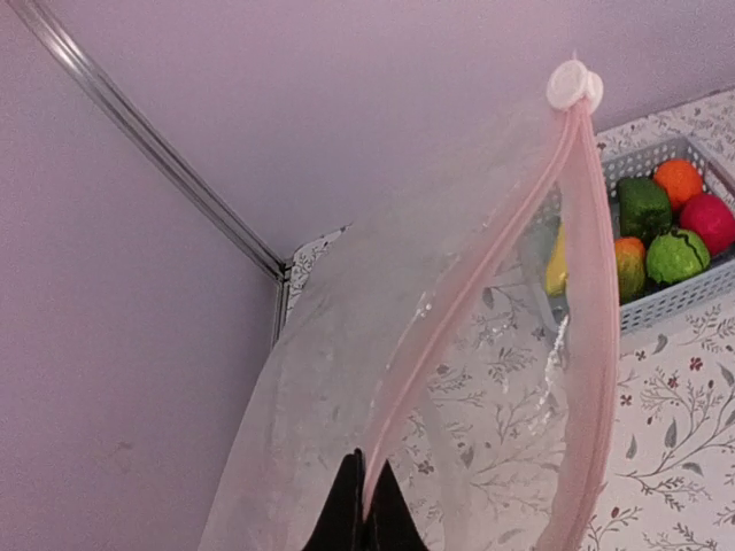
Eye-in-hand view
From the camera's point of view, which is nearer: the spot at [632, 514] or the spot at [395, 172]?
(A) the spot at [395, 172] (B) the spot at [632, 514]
B
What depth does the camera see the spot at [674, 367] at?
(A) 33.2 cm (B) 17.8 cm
A
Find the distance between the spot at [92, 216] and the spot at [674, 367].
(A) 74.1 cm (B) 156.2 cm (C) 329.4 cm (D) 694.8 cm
A
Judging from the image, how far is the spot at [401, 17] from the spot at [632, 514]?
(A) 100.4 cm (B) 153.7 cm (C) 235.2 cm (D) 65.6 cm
D
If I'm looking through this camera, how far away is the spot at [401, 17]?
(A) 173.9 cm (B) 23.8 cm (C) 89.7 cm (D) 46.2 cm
D
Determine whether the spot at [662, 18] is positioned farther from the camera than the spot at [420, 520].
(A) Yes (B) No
A
